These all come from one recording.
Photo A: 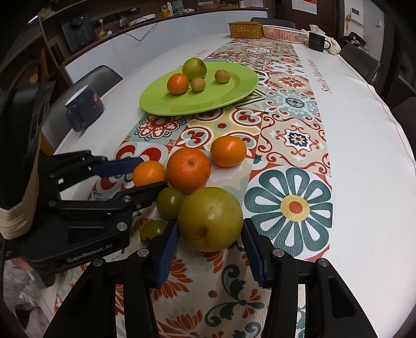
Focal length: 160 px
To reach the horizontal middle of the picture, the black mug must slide right.
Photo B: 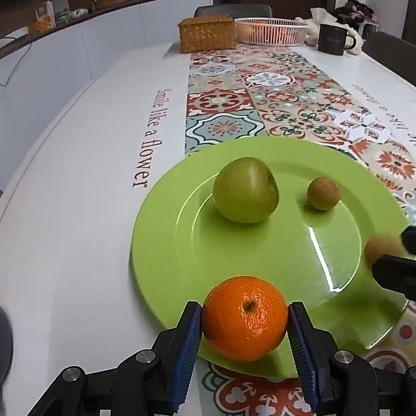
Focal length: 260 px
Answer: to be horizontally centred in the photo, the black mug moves left.
